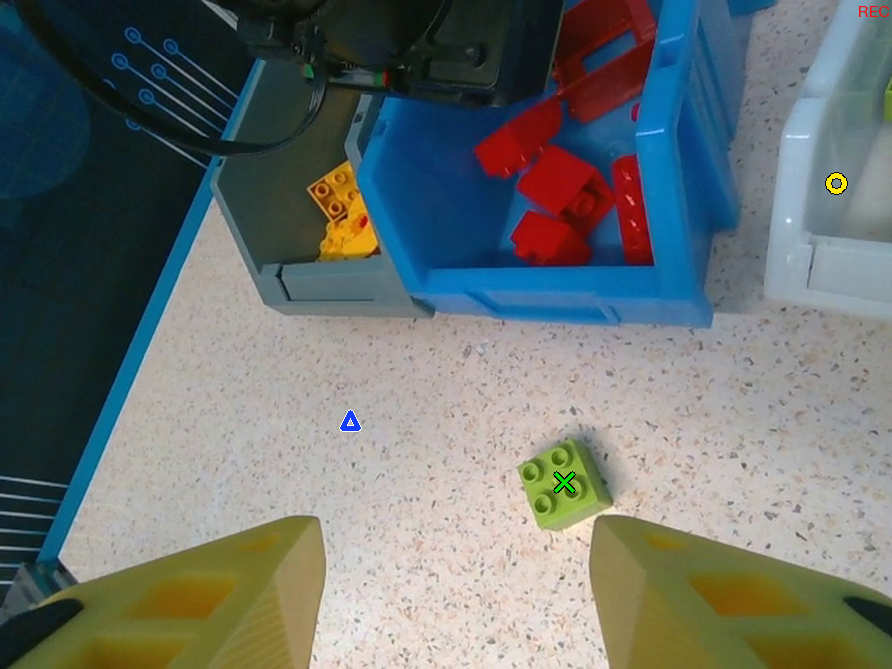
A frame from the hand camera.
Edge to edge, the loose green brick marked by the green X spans 0.035 meters.
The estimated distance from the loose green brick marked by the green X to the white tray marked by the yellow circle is 0.164 meters.
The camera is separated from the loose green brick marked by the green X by 0.245 meters.
